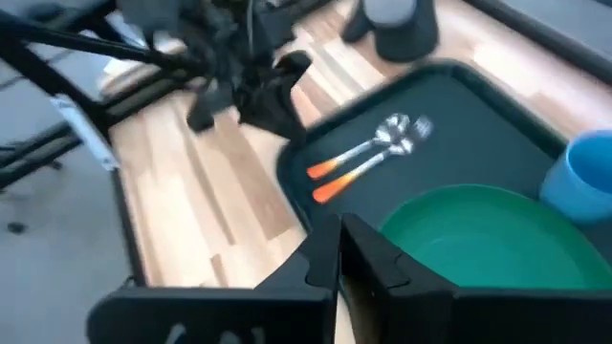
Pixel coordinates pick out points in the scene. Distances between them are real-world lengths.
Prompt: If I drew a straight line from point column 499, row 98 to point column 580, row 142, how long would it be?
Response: 7.4 inches

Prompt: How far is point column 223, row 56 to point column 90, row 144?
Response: 18.8 inches

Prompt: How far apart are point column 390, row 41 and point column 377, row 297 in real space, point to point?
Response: 25.8 inches

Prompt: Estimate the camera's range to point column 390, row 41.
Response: 24.7 inches

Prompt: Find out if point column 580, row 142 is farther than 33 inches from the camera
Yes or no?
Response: No

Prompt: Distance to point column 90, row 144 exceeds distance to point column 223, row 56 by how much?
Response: 11.9 inches

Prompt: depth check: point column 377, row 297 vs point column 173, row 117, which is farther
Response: Point column 173, row 117

